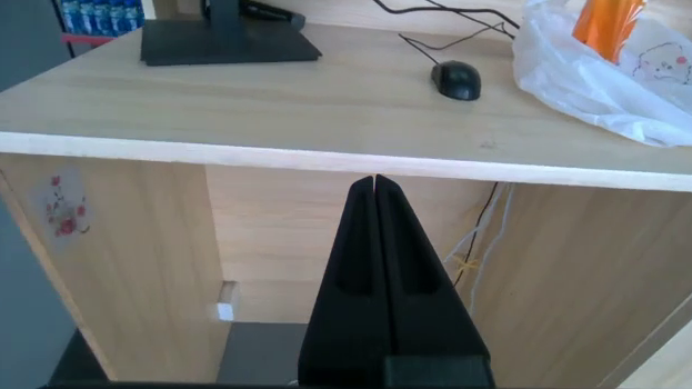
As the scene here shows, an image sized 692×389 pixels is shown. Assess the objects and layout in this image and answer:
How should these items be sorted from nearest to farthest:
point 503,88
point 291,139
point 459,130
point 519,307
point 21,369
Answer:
point 291,139
point 459,130
point 503,88
point 519,307
point 21,369

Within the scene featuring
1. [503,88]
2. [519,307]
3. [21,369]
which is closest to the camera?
[503,88]

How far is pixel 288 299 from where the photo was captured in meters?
1.141

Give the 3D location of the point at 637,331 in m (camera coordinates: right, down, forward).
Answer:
(0.435, 0.205, 0.523)

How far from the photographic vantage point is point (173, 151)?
27.7cm

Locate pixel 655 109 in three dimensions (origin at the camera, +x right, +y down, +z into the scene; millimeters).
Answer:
(316, -87, 362)

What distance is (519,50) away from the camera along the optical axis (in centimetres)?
48.2

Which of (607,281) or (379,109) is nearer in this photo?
(379,109)

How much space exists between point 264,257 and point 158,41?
0.681 metres

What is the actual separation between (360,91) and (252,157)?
0.586 ft

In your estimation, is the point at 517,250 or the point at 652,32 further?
the point at 517,250

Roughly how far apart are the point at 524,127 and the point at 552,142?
0.122 feet

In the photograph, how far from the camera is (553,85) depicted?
42.0cm

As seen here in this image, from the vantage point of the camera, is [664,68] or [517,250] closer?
[664,68]

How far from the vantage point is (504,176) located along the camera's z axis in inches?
11.29

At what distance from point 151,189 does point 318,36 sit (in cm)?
39.1

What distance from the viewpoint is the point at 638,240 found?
532mm

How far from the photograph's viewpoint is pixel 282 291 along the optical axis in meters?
1.118

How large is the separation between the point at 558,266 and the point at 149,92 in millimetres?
751

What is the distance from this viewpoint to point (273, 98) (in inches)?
14.51

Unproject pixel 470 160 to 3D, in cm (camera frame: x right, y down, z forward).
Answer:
(10.0, -2.7, 29.0)

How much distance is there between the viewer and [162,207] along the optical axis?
25.90 inches

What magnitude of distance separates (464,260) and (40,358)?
128.3cm
